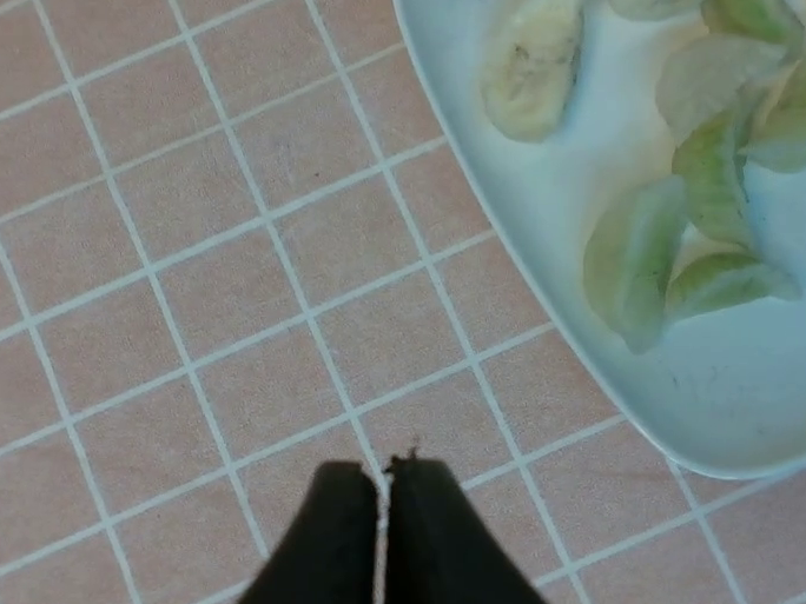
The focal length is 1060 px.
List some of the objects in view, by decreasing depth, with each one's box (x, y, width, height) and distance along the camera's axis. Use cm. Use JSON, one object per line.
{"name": "pale green fruit slice", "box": [655, 33, 132, 109], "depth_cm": 36.7}
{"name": "pale green fruit slice", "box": [582, 175, 105, 178], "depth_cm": 36.0}
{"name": "pale green fruit slice", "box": [673, 88, 91, 162], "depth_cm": 35.8}
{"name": "pale green fruit slice", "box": [666, 253, 135, 70], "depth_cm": 35.8}

